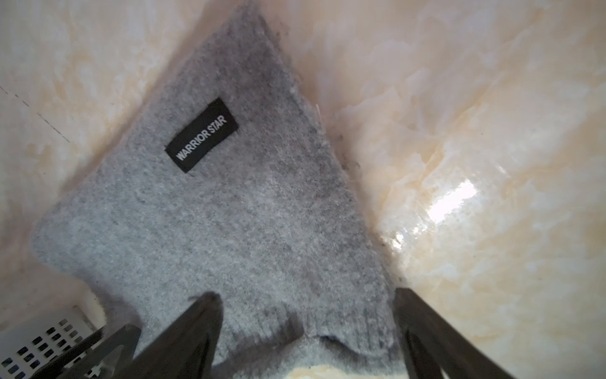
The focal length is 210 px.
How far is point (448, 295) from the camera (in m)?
0.16
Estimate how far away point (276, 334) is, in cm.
18.5
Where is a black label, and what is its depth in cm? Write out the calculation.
Location: (201, 135)
Endpoints: (190, 122), (212, 148)
Apparent size = √((212 − 190)² + (148 − 122)²) = 34 px
Real size ≈ 2.2 cm
Distance = focal length × real size / apparent size = 210 × 2.2 / 34 = 13.6 cm
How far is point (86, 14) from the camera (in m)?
0.17
